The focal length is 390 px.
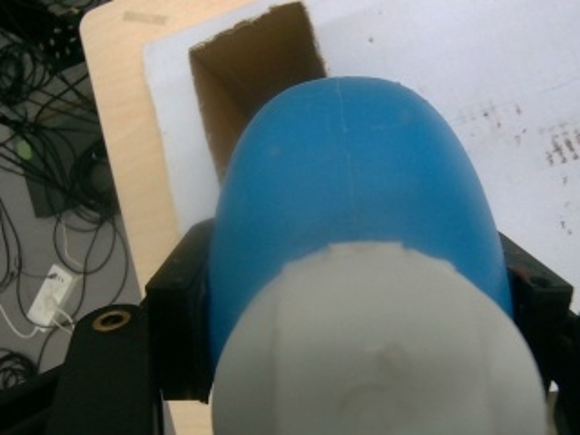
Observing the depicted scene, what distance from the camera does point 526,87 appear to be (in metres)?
0.398

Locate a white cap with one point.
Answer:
(379, 350)

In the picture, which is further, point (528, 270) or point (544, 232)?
point (544, 232)

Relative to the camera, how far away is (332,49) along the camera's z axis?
44.6 centimetres

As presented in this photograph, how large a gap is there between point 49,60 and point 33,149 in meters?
0.295

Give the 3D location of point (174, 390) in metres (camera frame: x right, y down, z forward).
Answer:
(-0.022, 0.034, 0.077)

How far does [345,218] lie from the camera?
6.9 cm

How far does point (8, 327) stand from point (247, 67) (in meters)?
1.472

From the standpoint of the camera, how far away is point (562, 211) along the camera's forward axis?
38.9 cm

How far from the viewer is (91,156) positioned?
1.253 meters

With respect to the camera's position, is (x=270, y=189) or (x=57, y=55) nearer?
(x=270, y=189)

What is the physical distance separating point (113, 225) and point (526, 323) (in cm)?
134.7

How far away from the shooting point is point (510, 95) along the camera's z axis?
1.318 feet

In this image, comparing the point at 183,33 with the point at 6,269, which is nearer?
the point at 183,33

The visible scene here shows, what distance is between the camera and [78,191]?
1257mm

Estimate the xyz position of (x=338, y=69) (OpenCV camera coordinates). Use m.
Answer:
(0.055, -0.168, 0.445)

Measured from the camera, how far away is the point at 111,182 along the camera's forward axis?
1.240 m

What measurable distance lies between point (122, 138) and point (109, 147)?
2.3 cm
